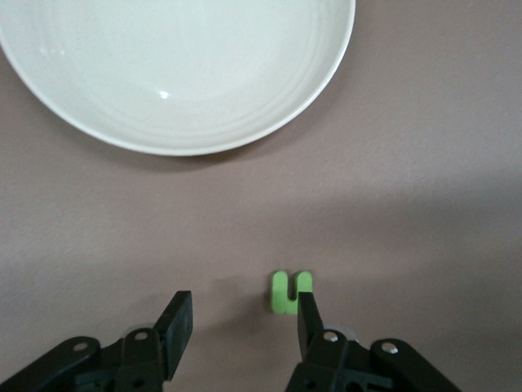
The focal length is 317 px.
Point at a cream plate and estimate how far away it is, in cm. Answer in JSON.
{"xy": [176, 73], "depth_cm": 19.0}
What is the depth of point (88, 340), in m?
0.109
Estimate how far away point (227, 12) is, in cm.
19.7
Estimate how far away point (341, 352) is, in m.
0.106
